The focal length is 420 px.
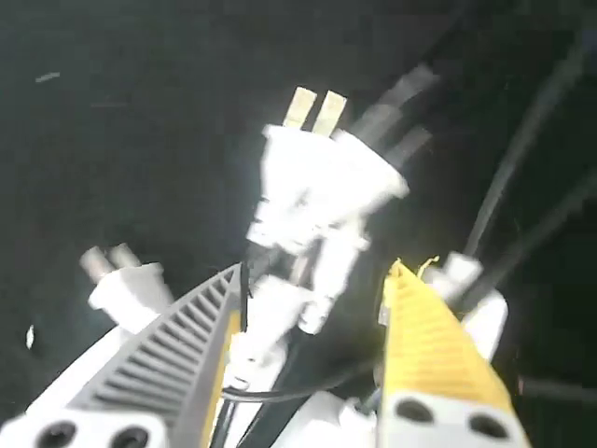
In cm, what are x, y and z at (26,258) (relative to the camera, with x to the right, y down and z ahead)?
(-10.0, 1.5, 16.3)

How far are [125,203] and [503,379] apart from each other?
147 mm

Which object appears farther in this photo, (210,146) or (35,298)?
(35,298)

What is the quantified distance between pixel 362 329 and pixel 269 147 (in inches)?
2.82

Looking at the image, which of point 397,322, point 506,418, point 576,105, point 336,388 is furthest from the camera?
point 336,388

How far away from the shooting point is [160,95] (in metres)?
0.145

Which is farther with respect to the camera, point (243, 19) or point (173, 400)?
point (243, 19)

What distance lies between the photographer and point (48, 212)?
15.8 centimetres

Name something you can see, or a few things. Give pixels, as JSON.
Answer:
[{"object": "white two-prong plug", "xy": [316, 177]}]

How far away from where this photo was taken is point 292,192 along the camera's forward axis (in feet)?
0.429

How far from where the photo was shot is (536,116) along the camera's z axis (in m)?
0.133

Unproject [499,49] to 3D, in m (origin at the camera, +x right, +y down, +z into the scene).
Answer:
(0.065, -0.052, 0.131)

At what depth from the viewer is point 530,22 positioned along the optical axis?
0.129 m

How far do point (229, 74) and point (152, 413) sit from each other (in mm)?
105

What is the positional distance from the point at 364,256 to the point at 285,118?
0.054m

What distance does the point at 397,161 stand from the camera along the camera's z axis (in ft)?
0.449

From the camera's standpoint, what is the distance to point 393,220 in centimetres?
14.2

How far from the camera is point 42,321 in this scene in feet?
0.548
